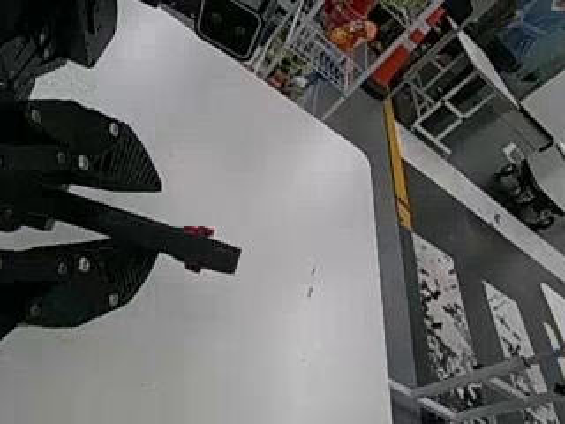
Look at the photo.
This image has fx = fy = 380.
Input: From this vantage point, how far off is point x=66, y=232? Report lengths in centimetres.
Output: ~36.8 cm.
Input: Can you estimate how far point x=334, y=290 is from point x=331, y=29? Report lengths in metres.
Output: ~1.155 m.
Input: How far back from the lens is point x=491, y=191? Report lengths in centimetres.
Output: ~388.3 cm.
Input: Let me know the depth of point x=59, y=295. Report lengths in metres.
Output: ~0.137 m.
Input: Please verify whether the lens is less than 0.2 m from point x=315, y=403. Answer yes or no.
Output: No.
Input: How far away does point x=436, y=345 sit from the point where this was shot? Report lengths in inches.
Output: ~75.0 in.
